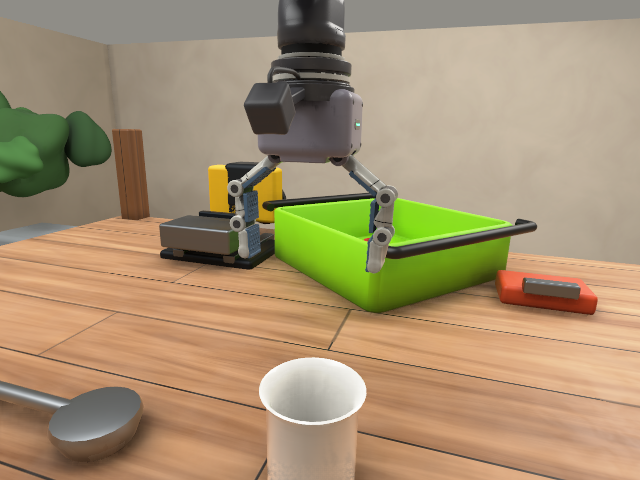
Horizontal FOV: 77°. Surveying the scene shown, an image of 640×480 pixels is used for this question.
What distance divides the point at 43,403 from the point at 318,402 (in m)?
0.256

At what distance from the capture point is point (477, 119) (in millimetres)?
2534

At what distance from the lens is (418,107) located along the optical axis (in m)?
2.620

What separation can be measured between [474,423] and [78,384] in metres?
0.416

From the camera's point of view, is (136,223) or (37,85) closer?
(136,223)

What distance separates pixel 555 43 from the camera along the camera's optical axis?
2317 mm

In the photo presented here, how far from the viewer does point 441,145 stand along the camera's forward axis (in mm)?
2635

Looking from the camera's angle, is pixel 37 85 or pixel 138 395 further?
pixel 37 85

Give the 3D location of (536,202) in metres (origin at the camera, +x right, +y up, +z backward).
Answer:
(1.382, 0.239, -2.551)

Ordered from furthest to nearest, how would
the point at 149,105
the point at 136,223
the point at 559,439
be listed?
the point at 149,105 > the point at 136,223 > the point at 559,439

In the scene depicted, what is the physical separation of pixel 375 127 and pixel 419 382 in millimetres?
2477

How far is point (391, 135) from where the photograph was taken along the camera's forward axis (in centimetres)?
271.4

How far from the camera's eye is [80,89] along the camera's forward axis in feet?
9.847

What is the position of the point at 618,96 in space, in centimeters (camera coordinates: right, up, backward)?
(171.1, 82.2, -229.0)

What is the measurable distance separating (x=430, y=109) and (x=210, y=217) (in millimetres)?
2135

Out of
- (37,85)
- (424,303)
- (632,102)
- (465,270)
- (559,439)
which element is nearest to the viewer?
(559,439)

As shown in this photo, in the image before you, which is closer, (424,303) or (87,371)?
(87,371)

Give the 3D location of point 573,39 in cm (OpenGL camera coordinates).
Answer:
(145.1, 114.8, -228.7)

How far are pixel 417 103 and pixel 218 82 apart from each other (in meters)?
1.474

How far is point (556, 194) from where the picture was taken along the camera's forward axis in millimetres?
2506

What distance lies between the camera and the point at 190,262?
0.838 metres

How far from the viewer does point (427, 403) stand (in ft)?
1.367

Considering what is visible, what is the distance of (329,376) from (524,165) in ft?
8.560
